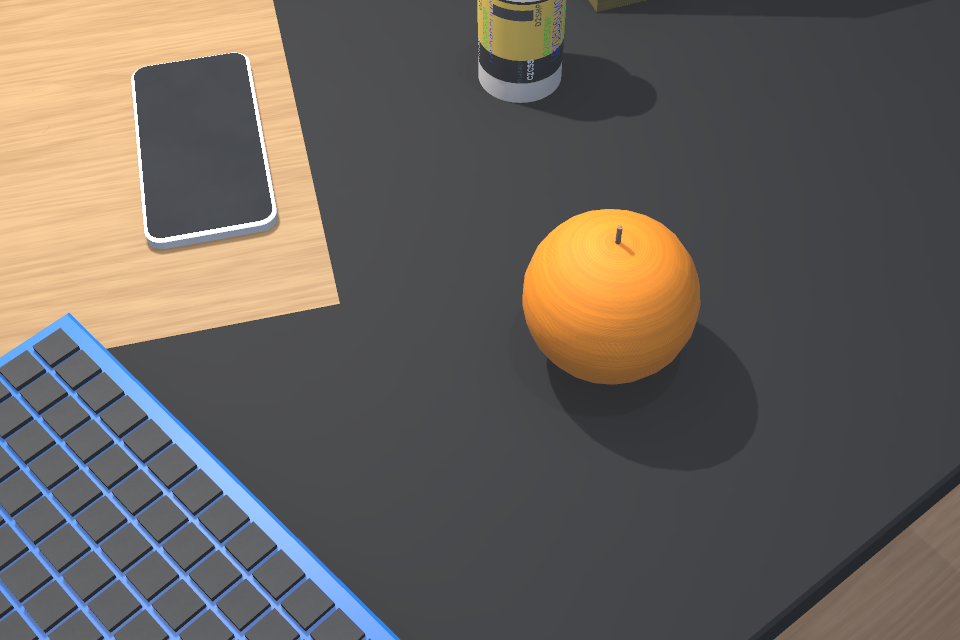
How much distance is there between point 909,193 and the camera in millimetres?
649

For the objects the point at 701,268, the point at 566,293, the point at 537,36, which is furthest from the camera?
the point at 537,36

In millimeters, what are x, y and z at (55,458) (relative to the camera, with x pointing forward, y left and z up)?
(526, 193, -63)

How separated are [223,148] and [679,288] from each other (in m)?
0.286

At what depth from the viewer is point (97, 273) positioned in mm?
616

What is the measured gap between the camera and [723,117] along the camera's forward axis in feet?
2.255

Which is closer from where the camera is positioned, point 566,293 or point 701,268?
point 566,293

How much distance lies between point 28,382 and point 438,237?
8.69 inches

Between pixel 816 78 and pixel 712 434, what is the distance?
0.272m

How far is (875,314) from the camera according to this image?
59.6 centimetres

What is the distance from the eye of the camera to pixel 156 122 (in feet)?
2.215

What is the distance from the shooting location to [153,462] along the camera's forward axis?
0.525 m

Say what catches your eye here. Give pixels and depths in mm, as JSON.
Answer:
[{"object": "phone", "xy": [201, 151], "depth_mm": 660}]

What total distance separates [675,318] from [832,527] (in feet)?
0.386

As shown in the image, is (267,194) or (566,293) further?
(267,194)

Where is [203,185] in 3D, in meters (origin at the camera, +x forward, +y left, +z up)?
(0.644, 0.154, 0.075)

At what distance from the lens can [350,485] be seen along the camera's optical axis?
1.760 feet

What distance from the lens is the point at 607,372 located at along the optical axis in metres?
0.532
